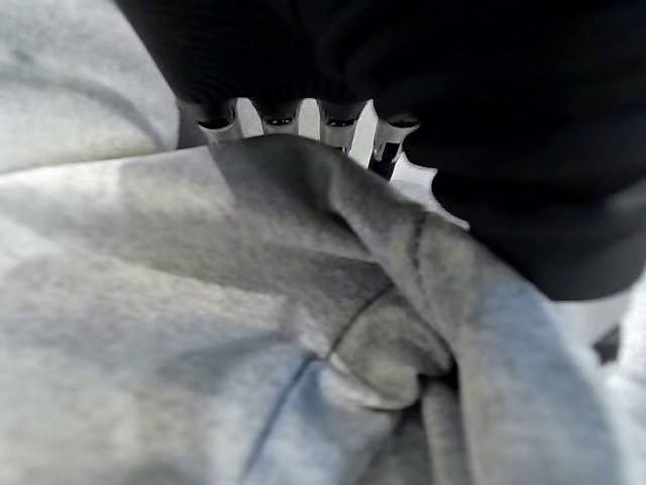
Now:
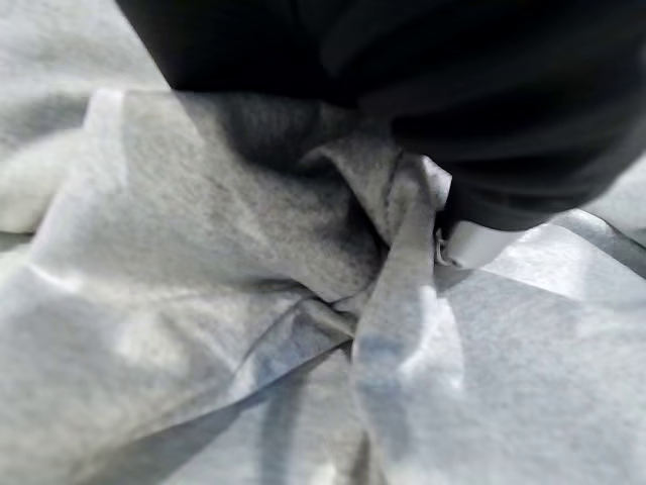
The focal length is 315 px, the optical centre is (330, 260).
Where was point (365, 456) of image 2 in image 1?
out of view
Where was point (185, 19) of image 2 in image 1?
on the gripper
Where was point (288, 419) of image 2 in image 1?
out of view
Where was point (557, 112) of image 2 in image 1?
on the gripper
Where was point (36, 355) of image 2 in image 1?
out of view
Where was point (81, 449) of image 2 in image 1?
out of view
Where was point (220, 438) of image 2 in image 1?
out of view
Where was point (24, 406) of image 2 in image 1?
out of view
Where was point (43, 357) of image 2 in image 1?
out of view
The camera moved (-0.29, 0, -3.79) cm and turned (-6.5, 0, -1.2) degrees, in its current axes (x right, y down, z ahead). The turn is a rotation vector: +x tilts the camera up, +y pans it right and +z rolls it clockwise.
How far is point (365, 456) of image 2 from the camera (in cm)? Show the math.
Match in image 1: out of view, so can't triangulate
Depth ~ 9.5 cm
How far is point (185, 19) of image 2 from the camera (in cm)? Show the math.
Match in image 1: it moves with the camera, so can't triangulate
Depth ~ 6.4 cm
